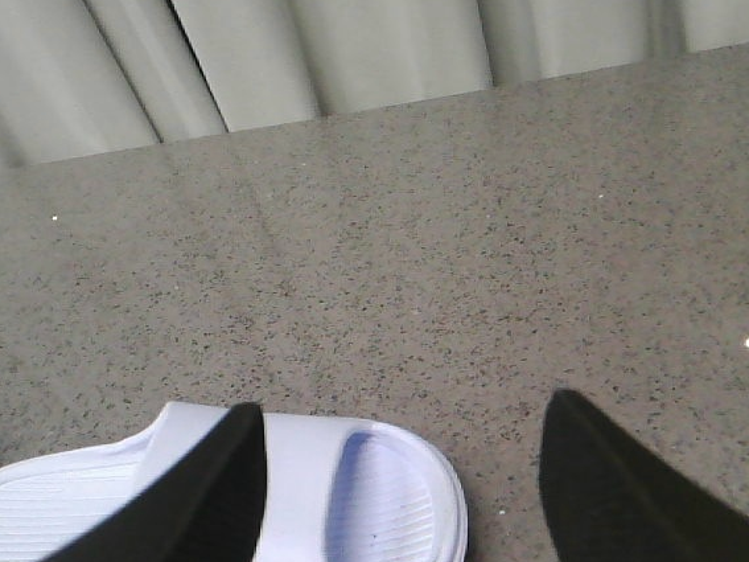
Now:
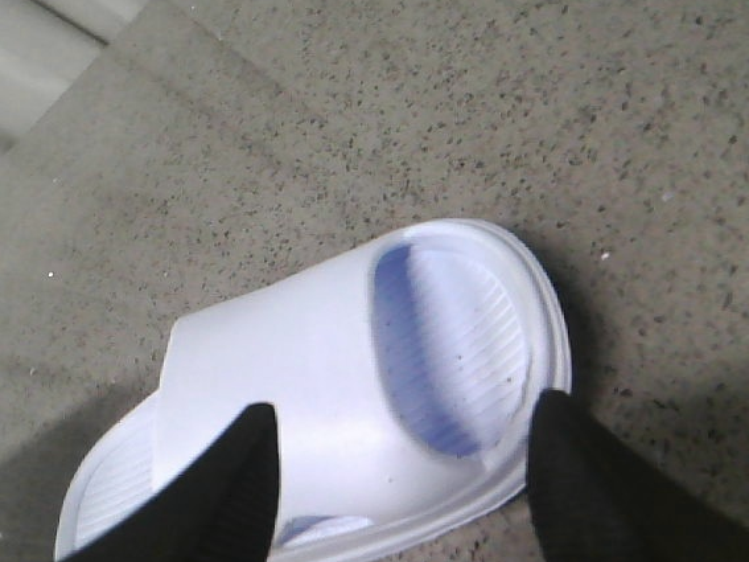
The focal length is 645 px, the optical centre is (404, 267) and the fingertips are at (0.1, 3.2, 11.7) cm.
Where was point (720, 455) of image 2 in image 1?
out of view
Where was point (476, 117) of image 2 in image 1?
[447, 367]
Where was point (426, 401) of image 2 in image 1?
[339, 557]
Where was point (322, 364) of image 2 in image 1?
[283, 491]
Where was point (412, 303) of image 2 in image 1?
[352, 479]
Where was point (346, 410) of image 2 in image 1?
[290, 533]
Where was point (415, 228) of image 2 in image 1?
[381, 425]
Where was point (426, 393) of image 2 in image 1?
[336, 552]
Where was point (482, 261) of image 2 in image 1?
[423, 473]
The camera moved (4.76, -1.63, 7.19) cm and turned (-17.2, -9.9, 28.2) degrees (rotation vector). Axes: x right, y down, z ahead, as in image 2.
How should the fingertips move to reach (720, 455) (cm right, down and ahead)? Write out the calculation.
Match in image 1: out of view, so can't triangulate
Depth by eye ~ 15.6 cm
Right of the camera = (x - centre x) * depth / focal length = (720 - 404) * 15.6 / 645 = 7.6 cm
Down from the camera = (y - centre y) * depth / focal length = (455 - 267) * 15.6 / 645 = 4.5 cm
Offset = (right, down, depth) - fingertips = (7.6, 4.5, 15.6) - (0.1, 3.2, 11.7) = (7.5, 1.3, 3.9) cm
Between the fingers? no
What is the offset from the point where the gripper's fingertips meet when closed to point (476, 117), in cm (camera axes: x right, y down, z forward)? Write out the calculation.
Match in image 1: (447, 367)
Lens distortion: small
With the camera's turn undone = (447, 367) rotated by (17.2, 9.9, -28.2) degrees = (554, 118)
Parallax in x = 554 - 476 = 78 px
Pixels from centre = 554 - 404 = 150 px
Depth = (focal length * move right - pixels from centre * move ahead) / parallax = (645 * 4.76 - 150 * 7.19) / 78 = (3070.2 - 1078.5) / 78 = 1991.7 / 78 = 25.5 cm
Right of the camera = (x - centre x) * depth / focal length = (476 - 404) * 25.5 / 645 = 2.8 cm
Down from the camera = (y - centre y) * depth / focal length = (117 - 267) * 25.5 / 645 = -5.9 cm
Offset = (right, down, depth) - fingertips = (2.8, -5.9, 25.5) - (0.1, 3.2, 11.7) = (2.7, -9.1, 13.8) cm
Between the fingers? no
